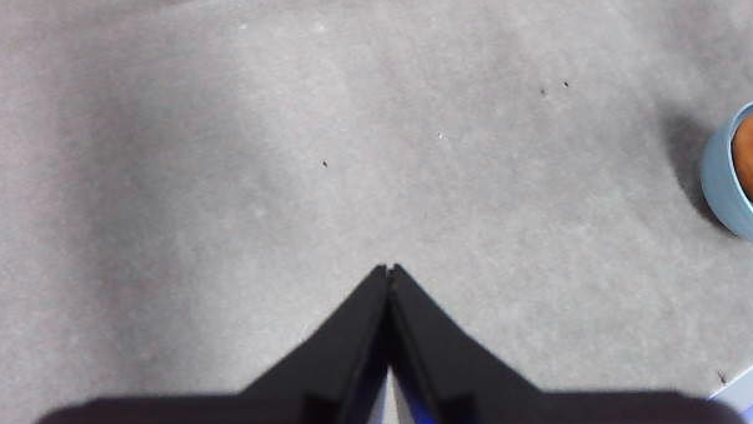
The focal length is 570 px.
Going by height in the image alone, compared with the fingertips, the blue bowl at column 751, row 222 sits higher.
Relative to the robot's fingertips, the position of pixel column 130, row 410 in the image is lower.
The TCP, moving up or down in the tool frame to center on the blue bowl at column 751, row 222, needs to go 11cm down.
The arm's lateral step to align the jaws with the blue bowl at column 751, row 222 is 27cm to the right.
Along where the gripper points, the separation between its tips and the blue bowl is 27cm.
